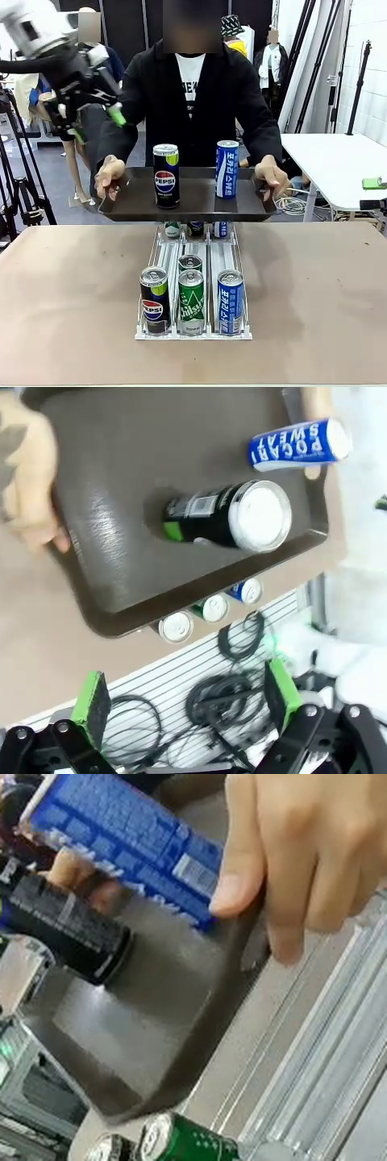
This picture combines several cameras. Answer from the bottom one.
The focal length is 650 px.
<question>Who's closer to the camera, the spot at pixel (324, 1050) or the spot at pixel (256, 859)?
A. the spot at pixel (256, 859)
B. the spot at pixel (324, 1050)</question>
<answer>A.</answer>
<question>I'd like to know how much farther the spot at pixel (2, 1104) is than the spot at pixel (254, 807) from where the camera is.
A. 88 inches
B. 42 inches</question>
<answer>A.</answer>
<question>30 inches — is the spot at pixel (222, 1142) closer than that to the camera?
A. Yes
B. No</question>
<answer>A.</answer>
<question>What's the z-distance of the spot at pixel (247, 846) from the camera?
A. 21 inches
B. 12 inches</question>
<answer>B.</answer>
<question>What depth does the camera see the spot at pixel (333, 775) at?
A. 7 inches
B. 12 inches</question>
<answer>B.</answer>
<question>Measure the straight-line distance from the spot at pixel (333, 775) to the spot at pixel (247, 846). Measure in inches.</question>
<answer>2 inches.</answer>
